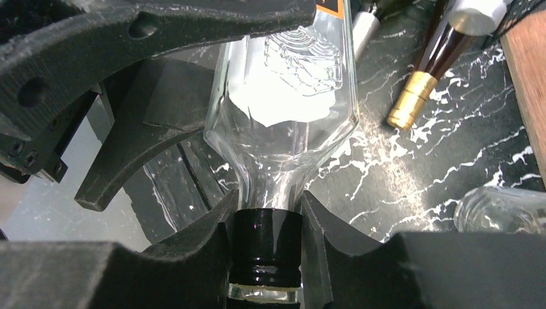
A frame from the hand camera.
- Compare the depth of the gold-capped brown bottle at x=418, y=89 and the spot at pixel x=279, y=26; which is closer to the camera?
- The spot at pixel x=279, y=26 is closer to the camera.
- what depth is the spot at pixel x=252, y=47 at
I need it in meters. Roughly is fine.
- About 0.12 meters from the camera.
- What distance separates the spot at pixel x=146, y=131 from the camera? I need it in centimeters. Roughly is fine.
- Roughly 15 centimeters from the viewpoint.
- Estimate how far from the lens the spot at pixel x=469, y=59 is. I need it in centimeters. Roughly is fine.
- The spot at pixel x=469, y=59 sits about 34 centimeters away.
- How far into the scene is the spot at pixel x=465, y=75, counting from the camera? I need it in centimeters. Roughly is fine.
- 34 centimeters.
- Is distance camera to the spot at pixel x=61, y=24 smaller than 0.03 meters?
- no
